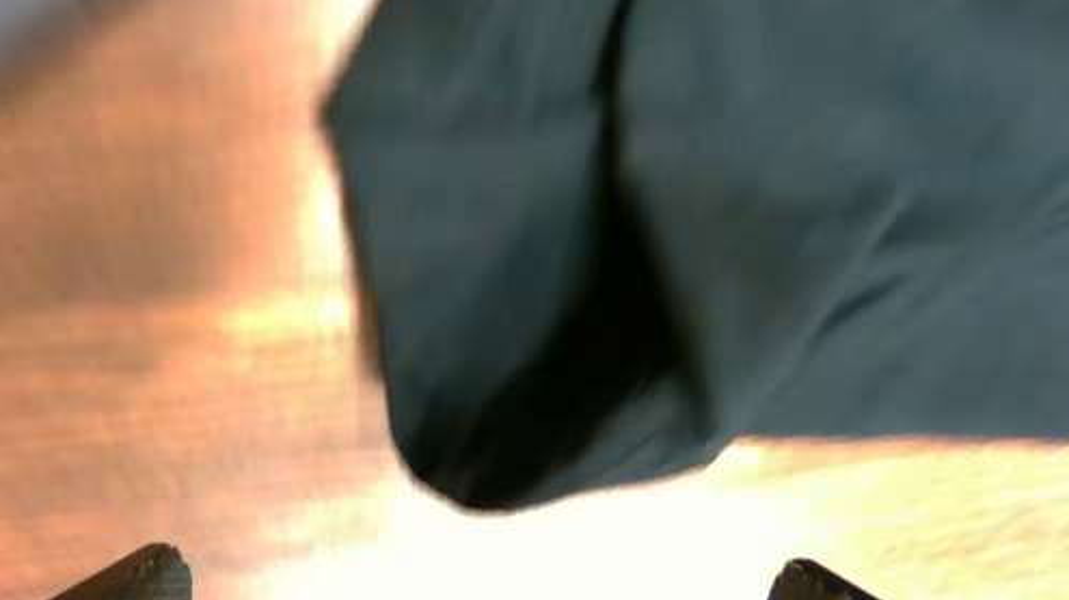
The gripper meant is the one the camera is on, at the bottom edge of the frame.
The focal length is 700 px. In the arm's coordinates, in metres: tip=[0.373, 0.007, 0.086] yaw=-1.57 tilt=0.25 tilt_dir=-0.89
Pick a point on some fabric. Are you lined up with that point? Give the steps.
Fabric: pixel (756, 191)
Where the gripper would land: (410, 359)
Offset right in the picture ≈ 0.096 m
Offset up in the picture ≈ 0.043 m
Picture right, in the arm's axes = (cos(yaw), sin(yaw)) = (cos(-1.57), sin(-1.57)) = (0.001, -1.000)
Picture up, in the arm's axes = (-sin(yaw), cos(yaw)) = (1.000, 0.001)
Move = offset right * picture right + offset up * picture up = 0.096 * (0.001, -1.000) + 0.043 * (1.000, 0.001) = (0.043, -0.096) m
Target = tip + move = (0.373, 0.007) + (0.043, -0.096) = (0.416, -0.089) m
Length of the move = sqrt(0.043^2 + (-0.096)^2) = 0.105 m
Lined up (within 0.02 m)? 0.105 >= 0.02, so no
